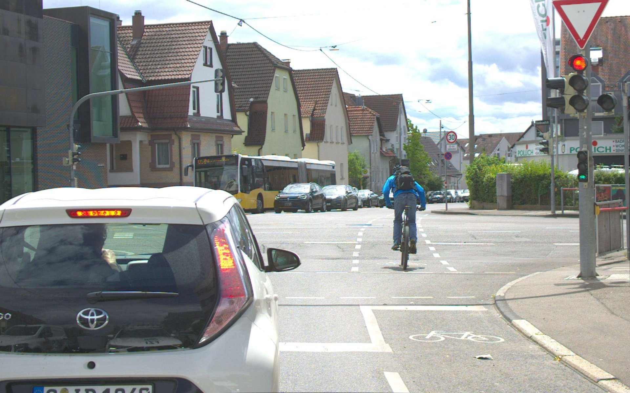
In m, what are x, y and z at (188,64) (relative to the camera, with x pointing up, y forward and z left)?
(7.18, 63.31, 7.00)

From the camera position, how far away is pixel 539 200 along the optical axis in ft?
156

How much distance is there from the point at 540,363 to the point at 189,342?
17.9 ft

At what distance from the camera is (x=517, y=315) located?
1246 cm

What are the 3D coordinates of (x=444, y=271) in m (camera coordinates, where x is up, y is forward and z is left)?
(-1.32, 18.90, -2.22)

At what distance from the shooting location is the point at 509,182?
48678mm

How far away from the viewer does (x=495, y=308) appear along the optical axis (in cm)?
1363

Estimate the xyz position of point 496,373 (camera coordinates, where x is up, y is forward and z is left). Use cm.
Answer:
(-145, 905, -148)

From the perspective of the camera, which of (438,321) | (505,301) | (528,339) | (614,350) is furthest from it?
(505,301)

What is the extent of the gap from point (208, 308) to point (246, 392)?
0.40m

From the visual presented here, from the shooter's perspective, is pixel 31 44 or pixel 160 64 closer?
pixel 31 44

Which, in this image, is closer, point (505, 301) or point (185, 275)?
point (185, 275)

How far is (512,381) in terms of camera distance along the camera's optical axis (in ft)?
28.3

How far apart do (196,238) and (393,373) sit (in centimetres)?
413

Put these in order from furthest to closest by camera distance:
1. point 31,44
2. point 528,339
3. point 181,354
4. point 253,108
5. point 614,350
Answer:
point 253,108 > point 31,44 > point 528,339 > point 614,350 > point 181,354

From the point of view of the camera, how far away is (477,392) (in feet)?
27.2

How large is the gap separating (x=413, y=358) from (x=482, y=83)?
161 ft

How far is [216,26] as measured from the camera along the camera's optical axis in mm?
65307

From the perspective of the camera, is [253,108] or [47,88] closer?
[47,88]

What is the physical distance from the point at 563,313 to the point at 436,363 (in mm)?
3228

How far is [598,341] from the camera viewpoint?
10.2 meters

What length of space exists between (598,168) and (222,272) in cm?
4559

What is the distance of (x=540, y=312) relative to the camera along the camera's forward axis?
1242 cm
